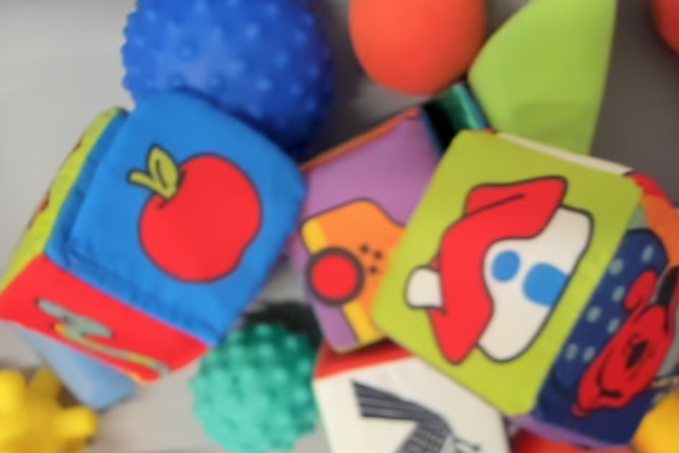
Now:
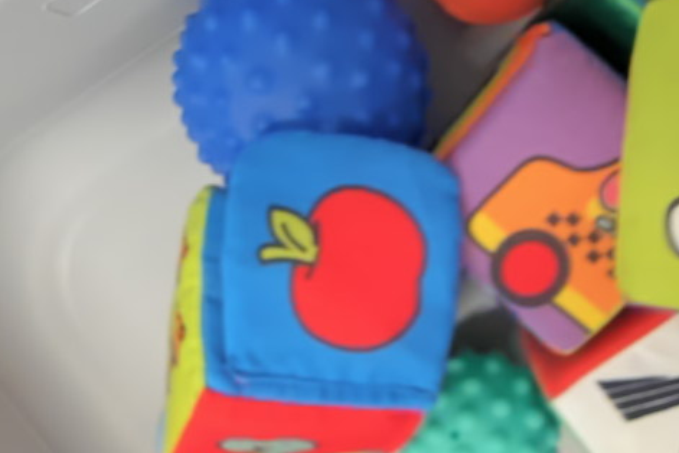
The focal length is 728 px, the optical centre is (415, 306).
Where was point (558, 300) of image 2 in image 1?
[346, 309]
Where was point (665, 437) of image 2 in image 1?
[383, 441]
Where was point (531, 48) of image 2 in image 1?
[396, 123]
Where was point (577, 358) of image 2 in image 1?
[344, 357]
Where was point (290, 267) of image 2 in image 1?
[149, 194]
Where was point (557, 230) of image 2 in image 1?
[364, 257]
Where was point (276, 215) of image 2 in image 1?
[155, 152]
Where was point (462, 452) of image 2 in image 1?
[234, 395]
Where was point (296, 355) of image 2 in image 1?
[125, 260]
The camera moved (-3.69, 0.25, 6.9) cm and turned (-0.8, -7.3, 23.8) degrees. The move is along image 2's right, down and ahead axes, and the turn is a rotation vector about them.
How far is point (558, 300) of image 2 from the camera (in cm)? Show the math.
In image 1: (346, 309)
Lens distortion: small
With the camera's turn undone = (346, 309) rotated by (0.8, 7.3, -23.8) degrees = (441, 308)
Shift in x = 441 - 558 = -117 px
Pixels from centre = 441 - 415 = 26 px
Depth = (focal length · move right - pixels from centre · move ahead) / shift = (728 · (-3.69) - 26 · 6.9) / (-117) = (-2686.32 - 179.4) / (-117) = -2865.72 / (-117) = 24.5 cm
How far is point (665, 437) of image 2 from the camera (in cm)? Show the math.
In image 1: (383, 441)
Lens distortion: small
With the camera's turn undone = (383, 441) rotated by (0.8, 7.3, -23.8) degrees = (529, 414)
Shift in x = 529 - 665 = -136 px
Pixels from centre = 529 - 415 = 114 px
Depth = (focal length · move right - pixels from centre · move ahead) / shift = (728 · (-3.69) - 114 · 6.9) / (-136) = (-2686.32 - 786.6) / (-136) = -3472.92 / (-136) = 25.5 cm
